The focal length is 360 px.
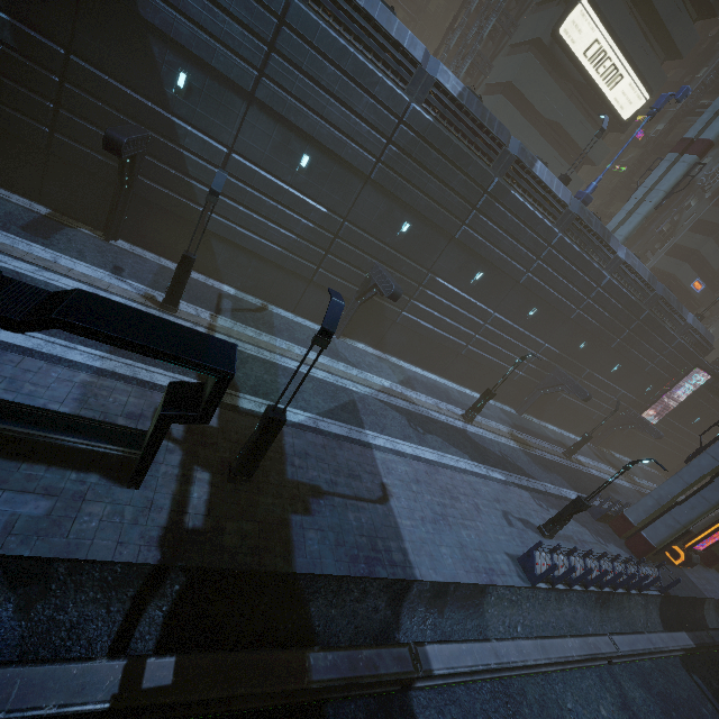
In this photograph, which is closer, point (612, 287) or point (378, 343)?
point (378, 343)

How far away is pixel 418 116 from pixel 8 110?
1634 cm

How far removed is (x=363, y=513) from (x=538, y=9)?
3873 centimetres

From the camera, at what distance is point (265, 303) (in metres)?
19.9

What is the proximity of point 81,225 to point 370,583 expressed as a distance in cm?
1844

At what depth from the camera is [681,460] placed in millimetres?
43219

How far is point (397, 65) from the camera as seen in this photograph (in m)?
15.8

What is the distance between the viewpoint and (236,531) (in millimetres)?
8562

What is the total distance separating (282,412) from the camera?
29.2 ft

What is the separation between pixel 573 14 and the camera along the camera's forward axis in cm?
2512

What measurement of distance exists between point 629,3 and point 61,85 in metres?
38.3

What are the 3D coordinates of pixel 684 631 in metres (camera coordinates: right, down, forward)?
(15.46, 12.95, 17.09)

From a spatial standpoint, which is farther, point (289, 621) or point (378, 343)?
point (378, 343)

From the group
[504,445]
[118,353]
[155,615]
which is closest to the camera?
[155,615]

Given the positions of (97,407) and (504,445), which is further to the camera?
(504,445)

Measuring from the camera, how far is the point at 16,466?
23.5 ft

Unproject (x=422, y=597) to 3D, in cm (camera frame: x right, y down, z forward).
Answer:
(186, 698, 1056)

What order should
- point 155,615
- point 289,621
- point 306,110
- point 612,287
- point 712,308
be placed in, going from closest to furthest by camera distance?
point 155,615, point 289,621, point 306,110, point 612,287, point 712,308

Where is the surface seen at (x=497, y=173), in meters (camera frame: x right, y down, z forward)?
(7.45, -10.06, 19.45)

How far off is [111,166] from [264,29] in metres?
8.28

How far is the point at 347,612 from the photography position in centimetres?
925

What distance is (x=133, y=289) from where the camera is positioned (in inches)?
559

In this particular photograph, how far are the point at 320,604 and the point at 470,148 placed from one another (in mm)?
20692
